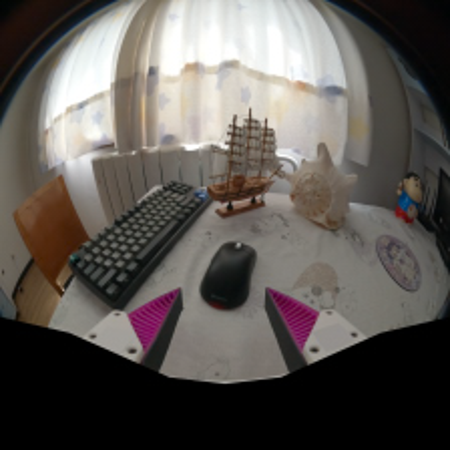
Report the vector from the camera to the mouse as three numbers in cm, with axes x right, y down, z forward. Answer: (0.1, 7.9, 22.3)
